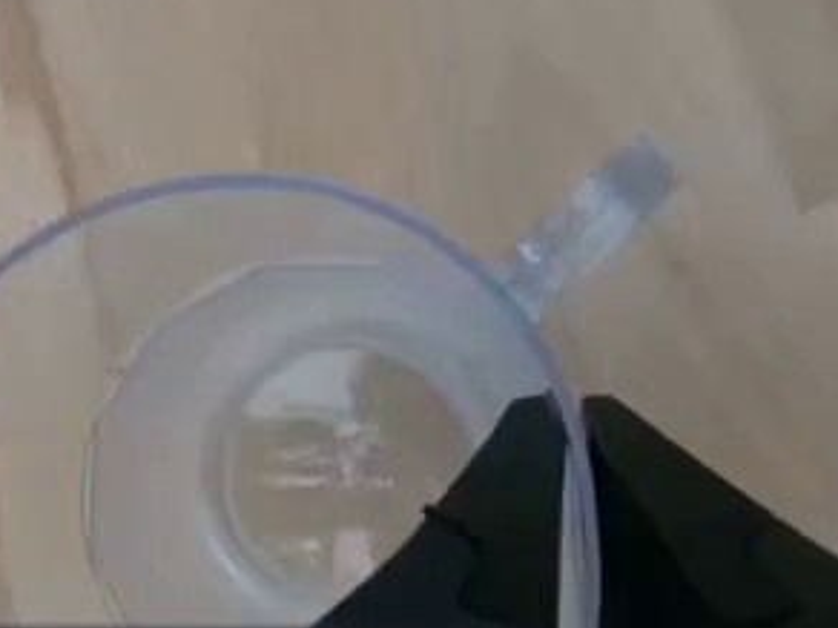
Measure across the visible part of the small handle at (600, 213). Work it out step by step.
Real size ≈ 3.7 cm
Endpoints: (517, 297), (661, 153)
Apparent size = √((661 - 517)² + (297 - 153)²) = 204 px
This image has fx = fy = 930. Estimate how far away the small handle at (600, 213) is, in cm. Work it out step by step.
Depth = focal length × real size / apparent size = 930 × 3.7 / 204 = 16.9 cm
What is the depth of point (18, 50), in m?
0.218
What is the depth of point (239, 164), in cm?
19.6
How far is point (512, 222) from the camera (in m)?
0.176
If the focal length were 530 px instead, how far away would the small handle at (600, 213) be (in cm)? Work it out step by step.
Depth = focal length × real size / apparent size = 530 × 3.7 / 204 = 9.6 cm
